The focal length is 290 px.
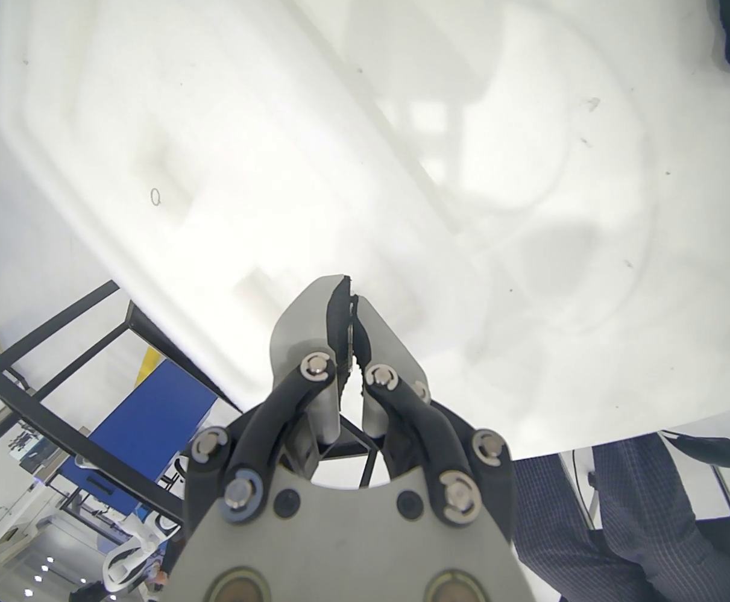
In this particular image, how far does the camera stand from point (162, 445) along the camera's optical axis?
1570mm

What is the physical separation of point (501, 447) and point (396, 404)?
1.12 inches

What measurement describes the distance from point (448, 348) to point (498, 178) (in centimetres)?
12.9

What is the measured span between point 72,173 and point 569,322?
36.3cm

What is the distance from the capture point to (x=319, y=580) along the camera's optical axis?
1.88 inches

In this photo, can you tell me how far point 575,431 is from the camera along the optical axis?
246mm

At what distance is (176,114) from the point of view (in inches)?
5.90

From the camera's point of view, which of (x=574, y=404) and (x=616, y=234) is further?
(x=574, y=404)

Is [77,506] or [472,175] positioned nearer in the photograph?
[472,175]

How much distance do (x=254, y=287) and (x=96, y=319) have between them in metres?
2.46

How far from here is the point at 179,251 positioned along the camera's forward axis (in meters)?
0.21

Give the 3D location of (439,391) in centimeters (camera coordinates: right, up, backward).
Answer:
(6.8, -8.3, -26.6)

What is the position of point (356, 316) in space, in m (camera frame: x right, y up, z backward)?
(-0.004, -0.006, -0.120)

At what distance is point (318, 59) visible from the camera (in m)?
0.14

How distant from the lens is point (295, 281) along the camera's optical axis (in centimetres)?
20.6

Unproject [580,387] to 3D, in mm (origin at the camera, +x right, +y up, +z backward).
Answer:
(162, -65, -218)

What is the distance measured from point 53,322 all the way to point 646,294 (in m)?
0.77

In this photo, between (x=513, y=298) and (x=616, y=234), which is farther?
(x=513, y=298)

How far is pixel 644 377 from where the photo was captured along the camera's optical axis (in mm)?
196

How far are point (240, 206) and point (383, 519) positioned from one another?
179 millimetres

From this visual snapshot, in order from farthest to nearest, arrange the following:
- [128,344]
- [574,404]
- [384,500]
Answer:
[128,344], [574,404], [384,500]

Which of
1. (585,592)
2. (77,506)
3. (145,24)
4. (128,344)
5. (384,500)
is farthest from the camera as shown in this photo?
(77,506)

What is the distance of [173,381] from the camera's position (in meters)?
1.76
